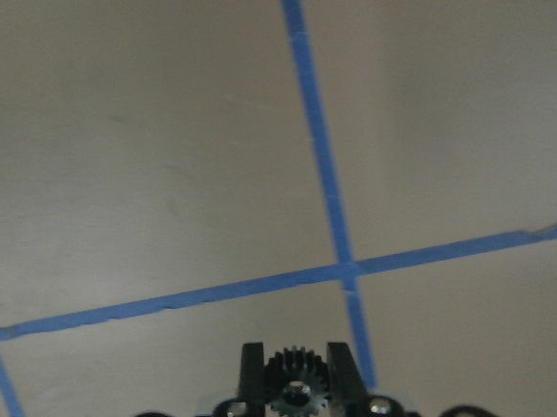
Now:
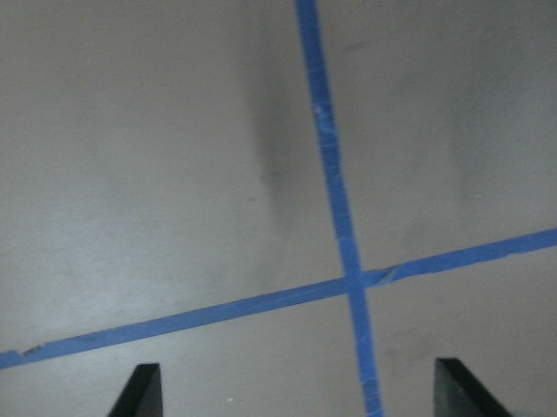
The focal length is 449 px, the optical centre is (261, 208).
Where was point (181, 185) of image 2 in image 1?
out of view
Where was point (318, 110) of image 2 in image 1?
out of view
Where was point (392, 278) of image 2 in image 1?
[13, 335]
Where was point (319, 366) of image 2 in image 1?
out of view
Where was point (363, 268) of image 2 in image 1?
out of view
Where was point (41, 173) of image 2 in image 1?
out of view
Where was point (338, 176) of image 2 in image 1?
out of view
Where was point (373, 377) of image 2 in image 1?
[16, 415]
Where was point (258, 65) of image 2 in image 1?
out of view
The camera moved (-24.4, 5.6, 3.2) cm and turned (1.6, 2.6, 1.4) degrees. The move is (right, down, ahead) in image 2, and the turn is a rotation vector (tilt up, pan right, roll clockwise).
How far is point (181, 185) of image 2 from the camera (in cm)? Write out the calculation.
In image 1: out of view, so can't triangulate
Estimated depth ≈ 23.3 cm
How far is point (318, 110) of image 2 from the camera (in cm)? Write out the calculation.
In image 1: out of view, so can't triangulate
Estimated depth ≈ 22.6 cm
